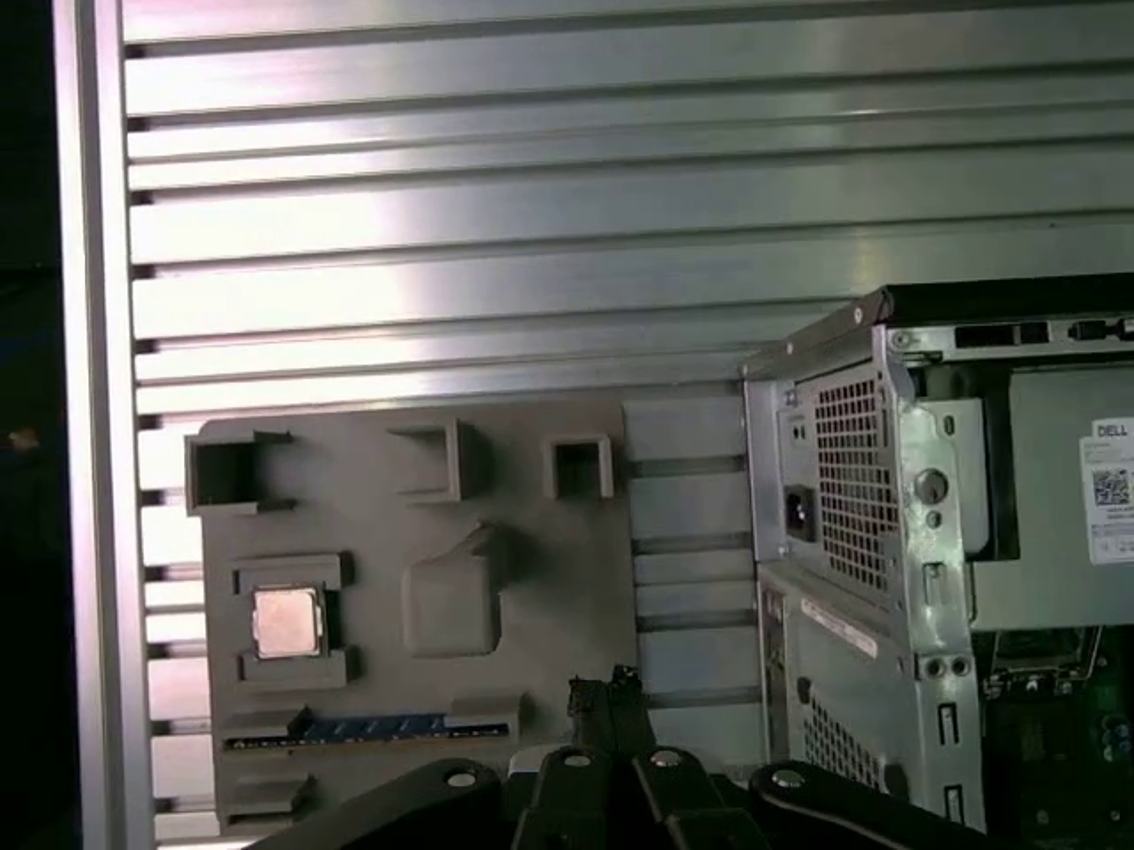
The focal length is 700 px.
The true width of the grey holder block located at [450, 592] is 3.0 centimetres.
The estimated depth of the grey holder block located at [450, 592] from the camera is 21.7 centimetres.
